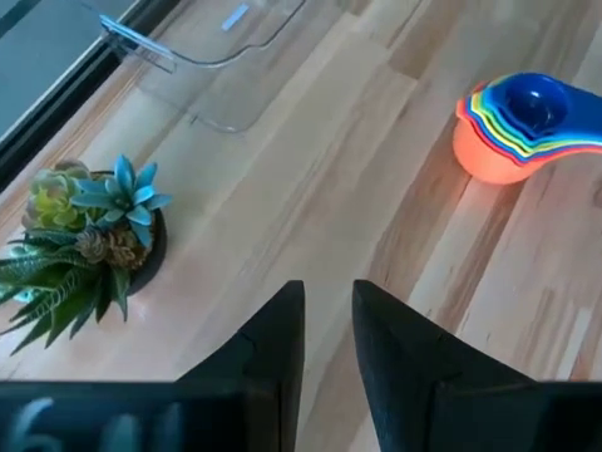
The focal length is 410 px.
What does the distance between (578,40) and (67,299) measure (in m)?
0.529

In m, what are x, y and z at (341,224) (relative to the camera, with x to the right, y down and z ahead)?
(0.036, -0.002, 0.358)

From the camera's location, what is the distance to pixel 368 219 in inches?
14.15

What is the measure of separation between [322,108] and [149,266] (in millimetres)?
222

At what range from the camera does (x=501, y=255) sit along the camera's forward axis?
0.347 metres

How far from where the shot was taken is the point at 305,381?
31.2cm

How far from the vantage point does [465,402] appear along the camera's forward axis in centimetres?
5.0

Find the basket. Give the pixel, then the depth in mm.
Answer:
(210, 75), 414 mm

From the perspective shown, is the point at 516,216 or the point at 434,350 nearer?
the point at 434,350

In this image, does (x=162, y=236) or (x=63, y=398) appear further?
(x=162, y=236)

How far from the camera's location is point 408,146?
1.263 feet

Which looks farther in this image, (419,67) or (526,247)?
(419,67)

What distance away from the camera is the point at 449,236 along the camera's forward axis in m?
0.353

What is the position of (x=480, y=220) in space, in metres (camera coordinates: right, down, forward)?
(0.158, -0.005, 0.358)

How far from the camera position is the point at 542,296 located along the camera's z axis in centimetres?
33.4

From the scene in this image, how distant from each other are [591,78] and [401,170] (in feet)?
0.739

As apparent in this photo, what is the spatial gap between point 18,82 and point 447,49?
1.662 m

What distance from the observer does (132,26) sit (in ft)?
1.386
